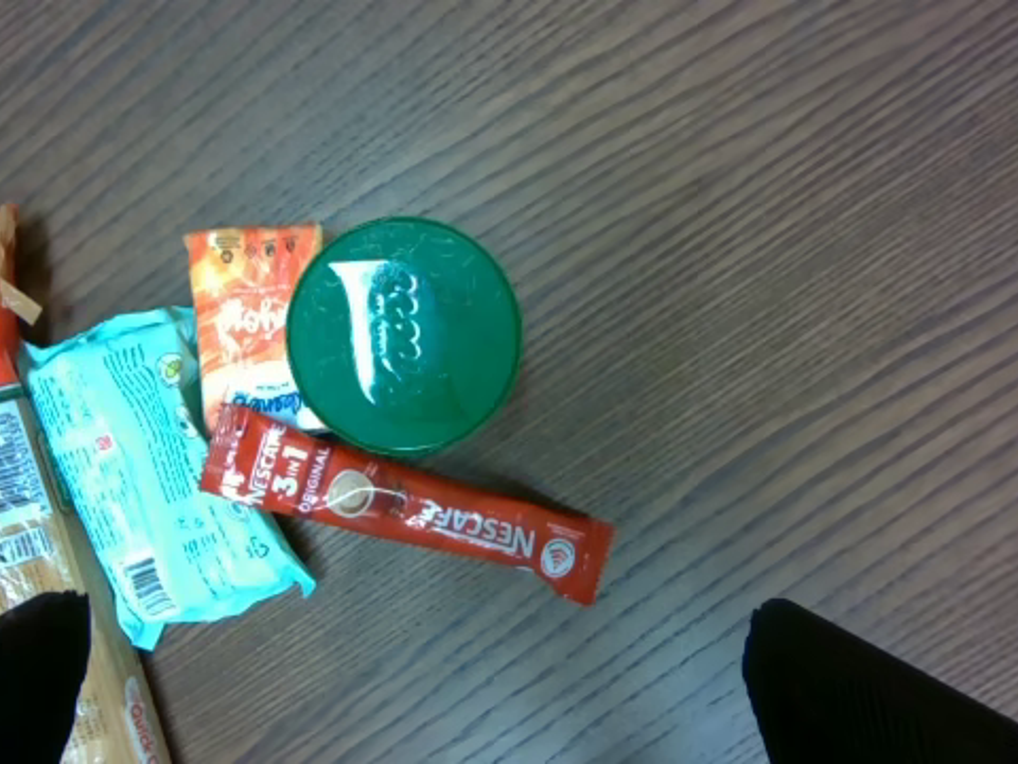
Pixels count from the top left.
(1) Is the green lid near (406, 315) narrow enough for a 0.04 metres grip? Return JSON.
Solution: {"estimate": false}
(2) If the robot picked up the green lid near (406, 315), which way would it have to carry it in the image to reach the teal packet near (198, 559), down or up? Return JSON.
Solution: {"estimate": "down"}
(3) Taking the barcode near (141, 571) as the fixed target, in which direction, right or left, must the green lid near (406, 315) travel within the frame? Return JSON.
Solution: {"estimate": "left"}
